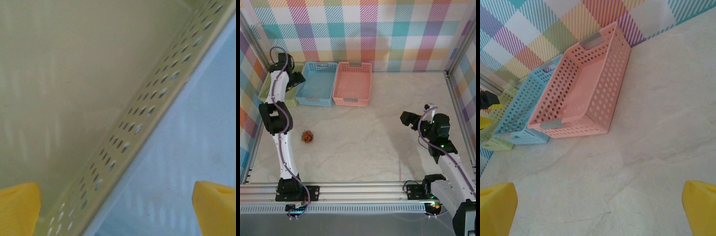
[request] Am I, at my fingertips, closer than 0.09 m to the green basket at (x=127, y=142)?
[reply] Yes.
